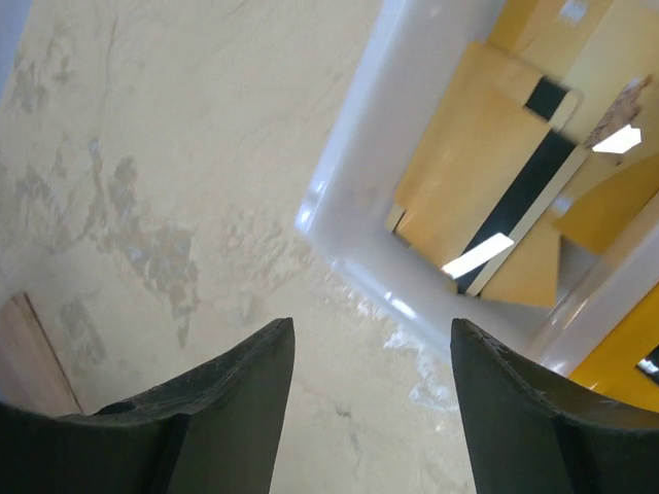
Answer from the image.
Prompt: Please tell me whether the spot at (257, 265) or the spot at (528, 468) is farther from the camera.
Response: spot at (257, 265)

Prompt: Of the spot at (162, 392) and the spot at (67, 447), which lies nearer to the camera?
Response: spot at (67, 447)

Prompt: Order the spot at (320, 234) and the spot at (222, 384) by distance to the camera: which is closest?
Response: spot at (222, 384)

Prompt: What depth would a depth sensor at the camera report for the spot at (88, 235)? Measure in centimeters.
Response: 47.8

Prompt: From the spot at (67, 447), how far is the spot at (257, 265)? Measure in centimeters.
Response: 28.9

